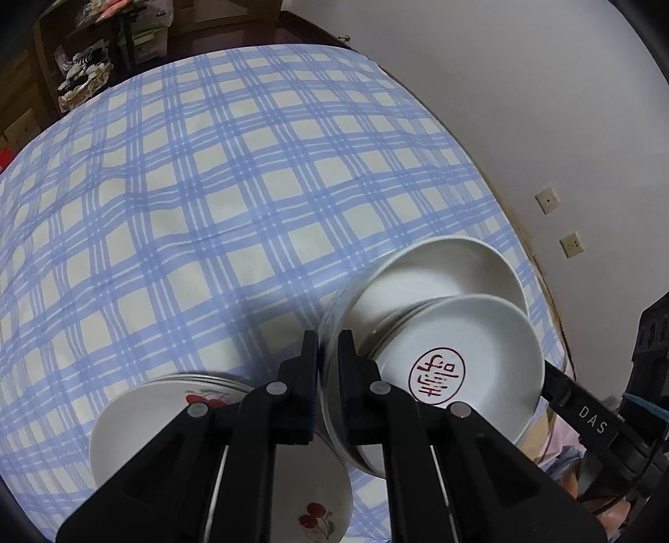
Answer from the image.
Operator: depth from camera for point (188, 269)
[cm] Reply in plain English.
Robot: Somewhere near 16.3cm.
Operator: Give me the range from the camera to point (417, 233). [cm] Reply in plain English.
Robot: Point (417, 233) sits about 23.1cm away.
Operator: What is the distance between the camera and point (122, 272) in cm? Reply in plain English.
Robot: I'd estimate 15.0cm.
